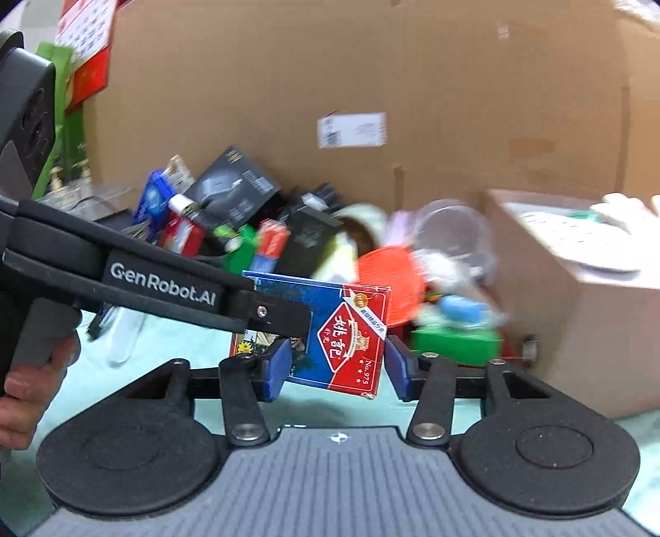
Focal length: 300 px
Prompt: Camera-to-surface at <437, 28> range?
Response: About 26.6 cm.

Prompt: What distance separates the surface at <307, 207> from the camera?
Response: About 30.9 cm.

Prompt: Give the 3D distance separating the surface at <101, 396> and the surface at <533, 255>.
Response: About 35.4 cm.

